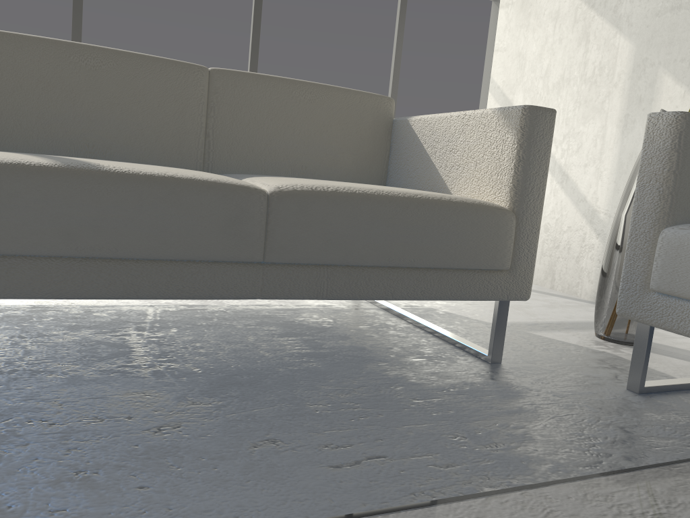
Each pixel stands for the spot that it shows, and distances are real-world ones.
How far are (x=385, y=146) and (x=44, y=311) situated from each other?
105cm

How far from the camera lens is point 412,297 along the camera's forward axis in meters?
1.25

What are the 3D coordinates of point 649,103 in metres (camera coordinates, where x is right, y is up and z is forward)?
(1.12, 0.57, 2.20)

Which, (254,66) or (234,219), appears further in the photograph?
(254,66)

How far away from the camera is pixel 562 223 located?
2563mm

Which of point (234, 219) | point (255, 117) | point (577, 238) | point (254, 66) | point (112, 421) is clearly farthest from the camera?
point (254, 66)

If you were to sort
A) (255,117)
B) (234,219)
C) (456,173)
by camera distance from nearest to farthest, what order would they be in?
(234,219), (456,173), (255,117)

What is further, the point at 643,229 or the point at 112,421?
the point at 643,229

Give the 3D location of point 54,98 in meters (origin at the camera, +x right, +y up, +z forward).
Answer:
(-0.70, 0.39, 1.44)

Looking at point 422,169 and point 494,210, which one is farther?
point 422,169

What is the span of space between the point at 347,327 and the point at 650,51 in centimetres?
159

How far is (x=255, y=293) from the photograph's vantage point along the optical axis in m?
1.11

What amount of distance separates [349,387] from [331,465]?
32 cm

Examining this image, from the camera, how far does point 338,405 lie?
1045 mm

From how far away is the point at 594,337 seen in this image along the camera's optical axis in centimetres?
176

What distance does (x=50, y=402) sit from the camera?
94 centimetres

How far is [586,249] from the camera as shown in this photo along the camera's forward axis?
2443 millimetres

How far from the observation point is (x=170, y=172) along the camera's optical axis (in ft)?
3.39

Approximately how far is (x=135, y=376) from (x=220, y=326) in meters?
0.41

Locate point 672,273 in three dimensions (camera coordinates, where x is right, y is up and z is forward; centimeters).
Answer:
(64, -3, 117)

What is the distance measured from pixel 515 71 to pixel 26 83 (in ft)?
7.22

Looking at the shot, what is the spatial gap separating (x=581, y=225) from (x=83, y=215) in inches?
81.3

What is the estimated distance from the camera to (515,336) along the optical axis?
5.50 feet
